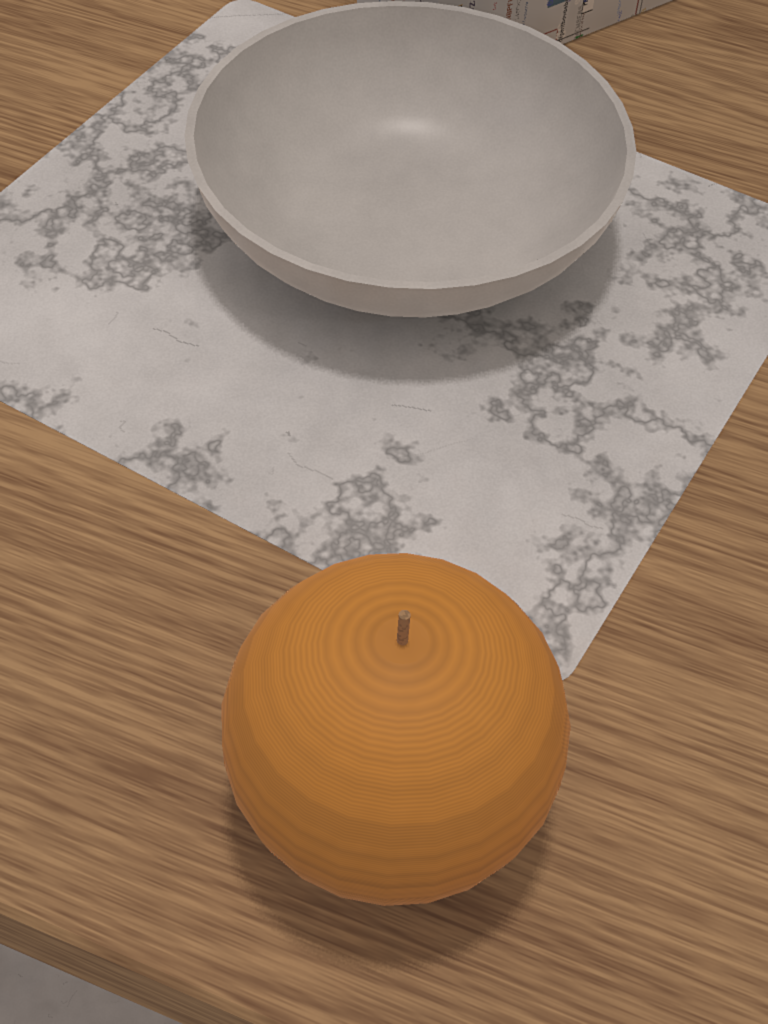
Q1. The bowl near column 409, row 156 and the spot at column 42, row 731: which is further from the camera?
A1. the bowl near column 409, row 156

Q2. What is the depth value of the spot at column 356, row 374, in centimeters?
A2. 46.1 cm

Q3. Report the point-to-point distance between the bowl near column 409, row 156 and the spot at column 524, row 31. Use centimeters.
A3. 5.9 cm

